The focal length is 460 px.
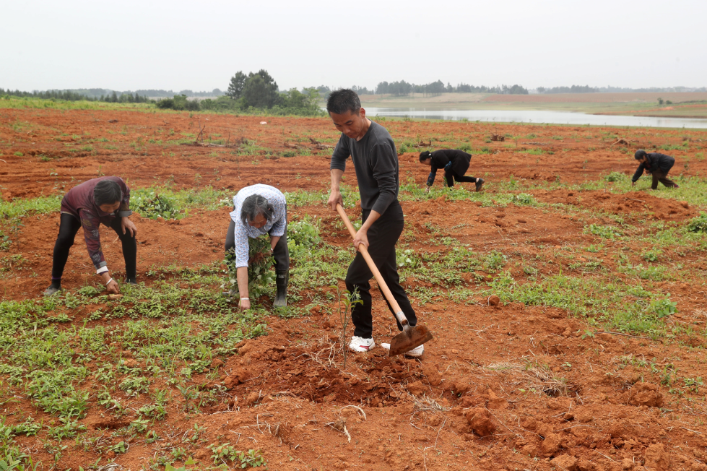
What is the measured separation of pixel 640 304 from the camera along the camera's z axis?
4566mm

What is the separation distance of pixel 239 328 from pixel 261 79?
3496 cm

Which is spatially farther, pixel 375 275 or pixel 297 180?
pixel 297 180

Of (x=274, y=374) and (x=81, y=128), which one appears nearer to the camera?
(x=274, y=374)

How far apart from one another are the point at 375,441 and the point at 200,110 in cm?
3223

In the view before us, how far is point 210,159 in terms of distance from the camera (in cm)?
1277

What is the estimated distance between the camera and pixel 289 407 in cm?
291

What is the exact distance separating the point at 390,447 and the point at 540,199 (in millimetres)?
7638

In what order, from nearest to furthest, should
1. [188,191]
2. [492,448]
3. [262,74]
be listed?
[492,448] < [188,191] < [262,74]

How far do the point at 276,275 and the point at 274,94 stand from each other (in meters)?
34.8

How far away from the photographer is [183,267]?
538 cm

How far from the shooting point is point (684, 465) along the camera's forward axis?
2.41 m

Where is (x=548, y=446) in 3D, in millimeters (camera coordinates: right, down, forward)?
(1106, 1194, 2594)

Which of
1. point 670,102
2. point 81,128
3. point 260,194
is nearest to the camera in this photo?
point 260,194

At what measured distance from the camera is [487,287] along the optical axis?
5.19m

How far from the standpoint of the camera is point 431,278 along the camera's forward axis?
5.36 m

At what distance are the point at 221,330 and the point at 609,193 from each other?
27.1 ft

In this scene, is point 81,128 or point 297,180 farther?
point 81,128

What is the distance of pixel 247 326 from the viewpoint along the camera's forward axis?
3992 mm

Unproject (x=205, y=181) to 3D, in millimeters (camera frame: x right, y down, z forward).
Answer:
(-3328, -1209, 10281)

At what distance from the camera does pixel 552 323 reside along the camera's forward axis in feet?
13.7

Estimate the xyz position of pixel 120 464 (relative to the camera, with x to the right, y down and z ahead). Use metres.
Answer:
(-1.26, 1.24, 2.47)

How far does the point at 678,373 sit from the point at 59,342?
4.69 metres
